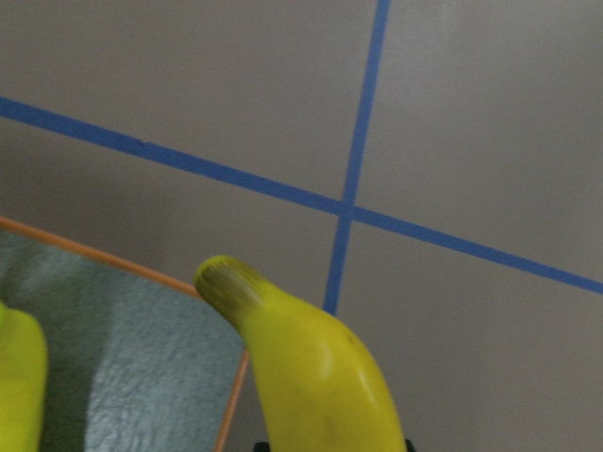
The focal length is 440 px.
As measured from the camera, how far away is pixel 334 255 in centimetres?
28.9

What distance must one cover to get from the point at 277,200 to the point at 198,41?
0.107 meters

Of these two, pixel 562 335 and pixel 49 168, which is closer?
pixel 49 168

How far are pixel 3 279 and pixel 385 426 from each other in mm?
158

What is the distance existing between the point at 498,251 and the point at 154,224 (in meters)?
0.259

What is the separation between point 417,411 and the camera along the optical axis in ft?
1.002

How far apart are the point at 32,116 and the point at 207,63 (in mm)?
101

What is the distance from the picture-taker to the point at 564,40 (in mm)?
393

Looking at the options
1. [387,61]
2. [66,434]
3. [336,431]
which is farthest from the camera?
[387,61]

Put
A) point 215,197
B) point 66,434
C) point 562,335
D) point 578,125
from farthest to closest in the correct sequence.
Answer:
point 578,125
point 562,335
point 215,197
point 66,434

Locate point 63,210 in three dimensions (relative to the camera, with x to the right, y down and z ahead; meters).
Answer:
(-0.126, -0.009, 0.231)

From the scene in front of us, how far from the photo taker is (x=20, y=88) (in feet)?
0.746

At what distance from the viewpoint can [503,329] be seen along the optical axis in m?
0.341

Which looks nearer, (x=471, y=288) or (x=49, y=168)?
(x=49, y=168)

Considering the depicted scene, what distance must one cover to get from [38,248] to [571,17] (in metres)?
0.464

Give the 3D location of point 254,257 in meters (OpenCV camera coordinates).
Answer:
(-0.029, 0.018, 0.268)

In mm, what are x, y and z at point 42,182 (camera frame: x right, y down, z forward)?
(-135, -24, 228)

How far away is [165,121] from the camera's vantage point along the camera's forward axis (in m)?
0.254

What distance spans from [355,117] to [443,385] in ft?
0.662

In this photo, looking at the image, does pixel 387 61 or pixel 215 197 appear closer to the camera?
pixel 215 197

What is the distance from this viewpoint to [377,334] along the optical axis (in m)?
0.298

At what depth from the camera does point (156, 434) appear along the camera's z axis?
19.4 centimetres

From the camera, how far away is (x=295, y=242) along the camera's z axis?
0.917ft
